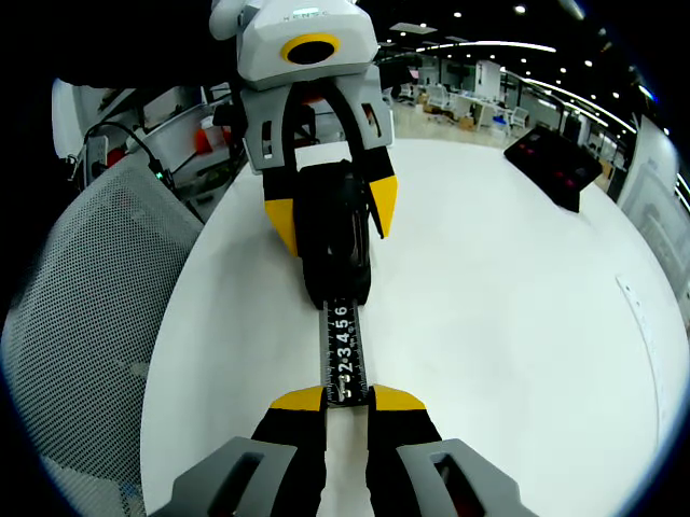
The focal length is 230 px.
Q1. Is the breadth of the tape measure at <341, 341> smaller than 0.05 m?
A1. yes

